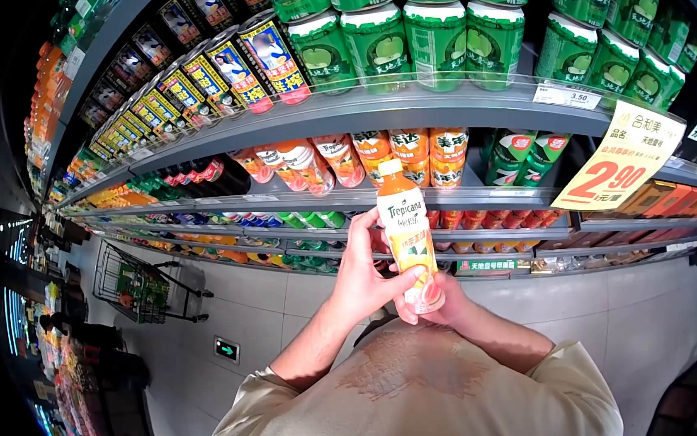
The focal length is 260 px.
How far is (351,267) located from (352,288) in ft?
0.09

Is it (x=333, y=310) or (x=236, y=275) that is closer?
(x=333, y=310)

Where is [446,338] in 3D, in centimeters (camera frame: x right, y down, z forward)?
(15.6, 19.8, 36.1)

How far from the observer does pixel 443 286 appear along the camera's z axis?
1.064ft

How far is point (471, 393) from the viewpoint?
0.721 feet

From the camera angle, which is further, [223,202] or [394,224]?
[223,202]

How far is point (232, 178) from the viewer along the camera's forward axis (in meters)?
0.62

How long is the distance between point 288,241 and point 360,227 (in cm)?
98.8

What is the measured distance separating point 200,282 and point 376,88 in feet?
7.51

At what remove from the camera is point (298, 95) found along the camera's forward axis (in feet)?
1.01

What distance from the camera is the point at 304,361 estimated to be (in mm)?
356

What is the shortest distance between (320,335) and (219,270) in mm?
1971

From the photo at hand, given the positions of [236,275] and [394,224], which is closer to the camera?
[394,224]

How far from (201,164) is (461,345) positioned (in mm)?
631

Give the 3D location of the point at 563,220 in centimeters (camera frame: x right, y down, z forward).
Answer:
(70.2, 1.1, 61.6)

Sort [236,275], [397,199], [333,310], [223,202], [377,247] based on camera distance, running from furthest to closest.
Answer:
[236,275] → [223,202] → [377,247] → [333,310] → [397,199]

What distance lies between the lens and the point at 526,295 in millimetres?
1239

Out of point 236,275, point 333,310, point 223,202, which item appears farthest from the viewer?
point 236,275

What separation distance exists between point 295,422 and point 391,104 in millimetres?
395

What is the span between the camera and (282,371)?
0.37 metres

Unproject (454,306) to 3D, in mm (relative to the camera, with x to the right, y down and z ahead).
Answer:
(159, 135, 346)

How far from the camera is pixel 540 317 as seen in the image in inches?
47.37

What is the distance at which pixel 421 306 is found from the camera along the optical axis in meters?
0.33
